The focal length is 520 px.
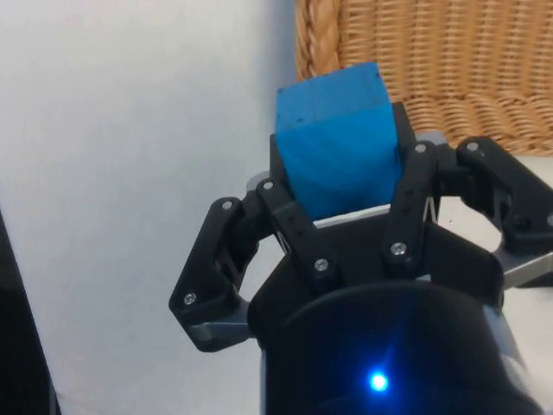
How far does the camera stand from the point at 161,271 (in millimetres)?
529

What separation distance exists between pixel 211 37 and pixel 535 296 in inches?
15.70

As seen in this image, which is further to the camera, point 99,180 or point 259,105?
point 99,180

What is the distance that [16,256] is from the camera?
0.525 meters

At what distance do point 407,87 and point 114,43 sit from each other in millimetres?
237

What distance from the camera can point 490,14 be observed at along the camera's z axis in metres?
0.395

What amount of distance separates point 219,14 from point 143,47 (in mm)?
67

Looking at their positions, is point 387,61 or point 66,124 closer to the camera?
point 387,61

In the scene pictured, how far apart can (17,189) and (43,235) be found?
0.051m

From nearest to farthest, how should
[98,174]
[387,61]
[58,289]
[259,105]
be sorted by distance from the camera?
1. [387,61]
2. [259,105]
3. [98,174]
4. [58,289]

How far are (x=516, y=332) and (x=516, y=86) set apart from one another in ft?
0.874

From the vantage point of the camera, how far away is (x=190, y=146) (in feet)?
1.520

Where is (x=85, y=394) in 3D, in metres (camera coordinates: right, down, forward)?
(-0.224, 0.207, 0.616)

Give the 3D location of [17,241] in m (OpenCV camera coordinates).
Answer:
(-0.254, 0.024, 0.517)

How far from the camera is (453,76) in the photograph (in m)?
0.418

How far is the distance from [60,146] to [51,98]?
1.71 inches

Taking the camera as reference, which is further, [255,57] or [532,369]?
[532,369]

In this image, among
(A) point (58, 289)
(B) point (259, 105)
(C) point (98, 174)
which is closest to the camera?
(B) point (259, 105)

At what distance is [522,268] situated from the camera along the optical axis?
145mm

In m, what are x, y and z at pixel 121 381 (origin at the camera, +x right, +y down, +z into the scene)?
(-0.179, 0.188, 0.604)

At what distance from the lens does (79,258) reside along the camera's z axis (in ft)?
1.720

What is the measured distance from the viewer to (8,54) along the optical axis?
1.409 ft

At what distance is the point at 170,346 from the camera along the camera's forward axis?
577 millimetres
